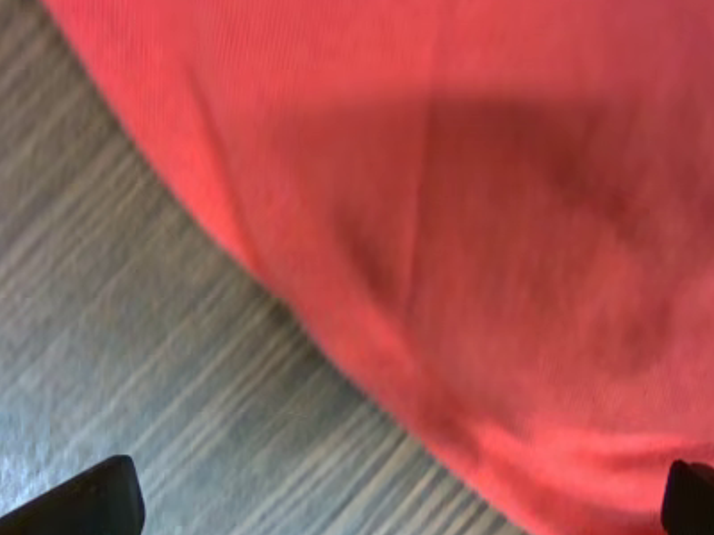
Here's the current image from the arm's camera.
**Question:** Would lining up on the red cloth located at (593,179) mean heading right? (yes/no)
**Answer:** yes

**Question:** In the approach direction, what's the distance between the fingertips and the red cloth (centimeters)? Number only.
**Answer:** 5.5

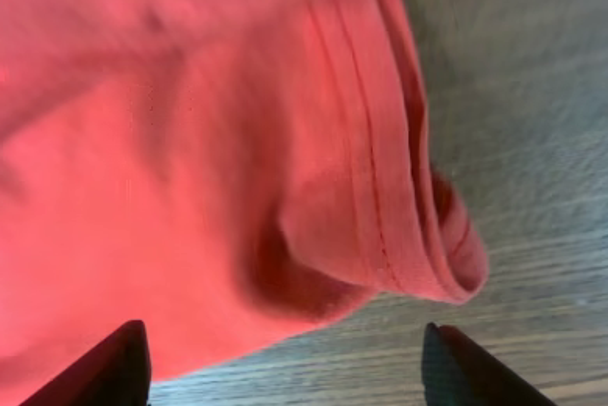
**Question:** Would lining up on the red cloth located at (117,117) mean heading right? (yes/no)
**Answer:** no

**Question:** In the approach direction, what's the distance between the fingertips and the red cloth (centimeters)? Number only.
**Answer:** 5.2

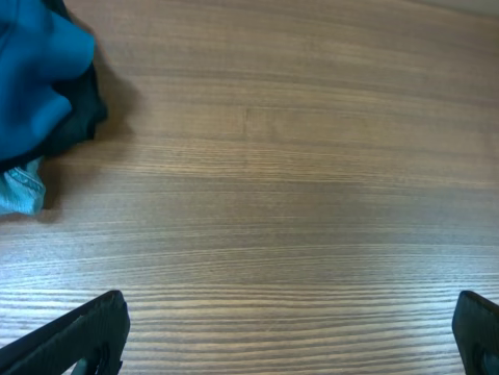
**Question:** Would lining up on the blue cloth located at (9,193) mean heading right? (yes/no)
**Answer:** no

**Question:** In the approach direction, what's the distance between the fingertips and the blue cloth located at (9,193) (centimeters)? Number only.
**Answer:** 18.9

